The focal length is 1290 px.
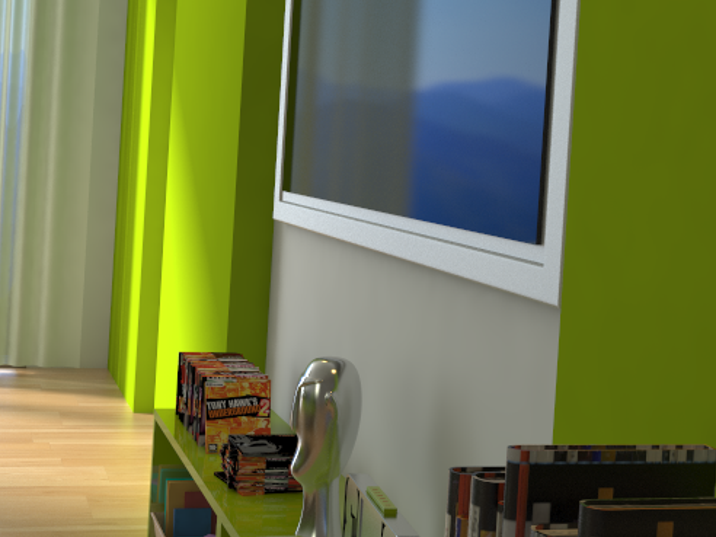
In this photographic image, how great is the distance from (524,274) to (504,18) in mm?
366

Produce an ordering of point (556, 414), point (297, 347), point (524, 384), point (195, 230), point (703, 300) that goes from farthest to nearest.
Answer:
point (195, 230), point (297, 347), point (524, 384), point (556, 414), point (703, 300)

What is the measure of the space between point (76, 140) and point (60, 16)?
0.52 m

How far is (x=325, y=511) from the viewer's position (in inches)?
84.7

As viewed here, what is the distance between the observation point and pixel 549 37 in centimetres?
166

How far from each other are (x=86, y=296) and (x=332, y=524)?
359 cm

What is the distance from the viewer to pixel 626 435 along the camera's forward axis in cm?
131

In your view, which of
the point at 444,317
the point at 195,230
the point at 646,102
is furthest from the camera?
the point at 195,230

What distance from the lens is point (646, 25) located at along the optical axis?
128 centimetres

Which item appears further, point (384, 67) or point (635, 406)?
point (384, 67)

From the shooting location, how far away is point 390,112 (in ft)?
7.39

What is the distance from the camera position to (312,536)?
2154mm

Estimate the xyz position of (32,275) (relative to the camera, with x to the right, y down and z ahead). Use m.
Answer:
(-1.36, 0.03, 5.36)

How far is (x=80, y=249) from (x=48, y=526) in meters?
2.18

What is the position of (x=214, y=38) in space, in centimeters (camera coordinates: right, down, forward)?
(-39, -63, 349)

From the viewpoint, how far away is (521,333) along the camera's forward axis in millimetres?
1793

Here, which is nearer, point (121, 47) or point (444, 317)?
point (444, 317)

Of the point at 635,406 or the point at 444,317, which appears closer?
the point at 635,406

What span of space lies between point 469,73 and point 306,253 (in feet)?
3.45

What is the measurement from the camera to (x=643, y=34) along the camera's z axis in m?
1.29

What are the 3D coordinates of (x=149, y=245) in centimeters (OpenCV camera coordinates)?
(-77, -9, 471)

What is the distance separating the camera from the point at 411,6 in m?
2.17

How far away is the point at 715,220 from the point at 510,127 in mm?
630
